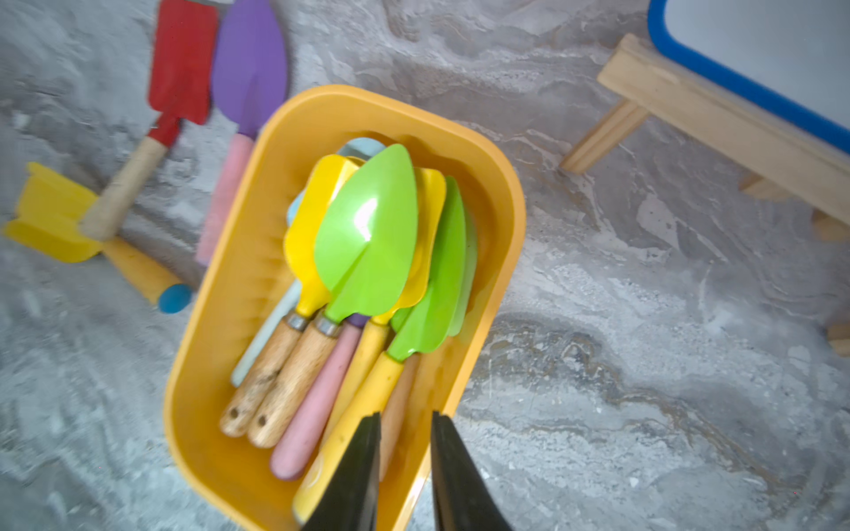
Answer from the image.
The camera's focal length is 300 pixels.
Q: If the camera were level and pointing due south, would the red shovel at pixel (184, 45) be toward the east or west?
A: east
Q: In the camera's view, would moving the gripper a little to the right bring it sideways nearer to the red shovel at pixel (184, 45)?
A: no
